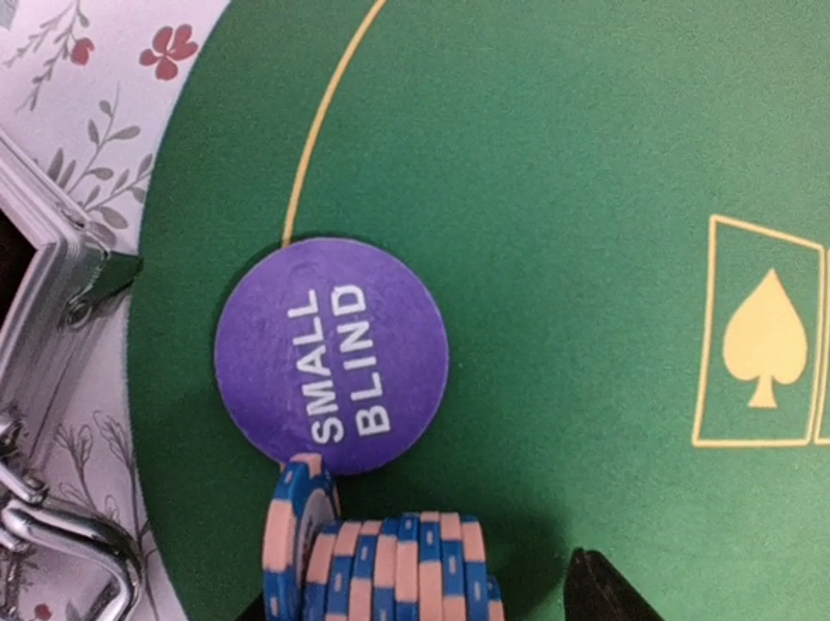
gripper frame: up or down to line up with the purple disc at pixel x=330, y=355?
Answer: up
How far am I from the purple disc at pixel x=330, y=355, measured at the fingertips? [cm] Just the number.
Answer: 5.3
